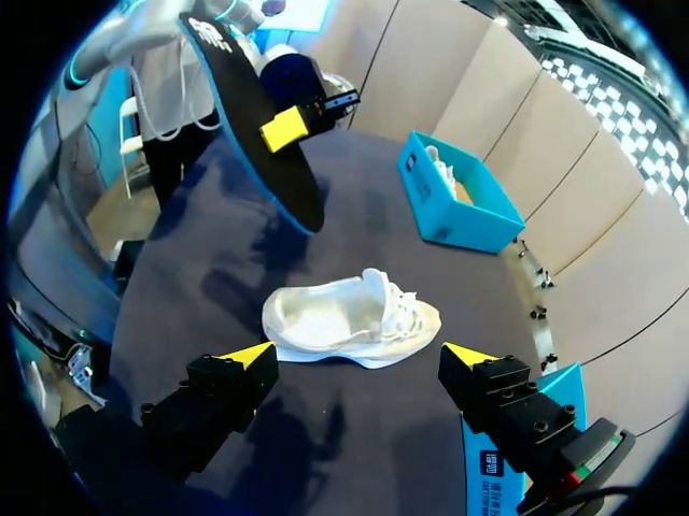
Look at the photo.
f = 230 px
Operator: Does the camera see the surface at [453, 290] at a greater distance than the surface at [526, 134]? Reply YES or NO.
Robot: NO
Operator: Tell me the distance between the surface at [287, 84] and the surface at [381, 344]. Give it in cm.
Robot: 35.2
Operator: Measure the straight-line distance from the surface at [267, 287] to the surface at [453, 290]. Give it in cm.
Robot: 39.3
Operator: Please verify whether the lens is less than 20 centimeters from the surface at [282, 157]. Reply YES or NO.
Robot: YES
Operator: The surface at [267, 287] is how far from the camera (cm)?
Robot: 36.4
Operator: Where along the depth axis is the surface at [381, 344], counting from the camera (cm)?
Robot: 30.7
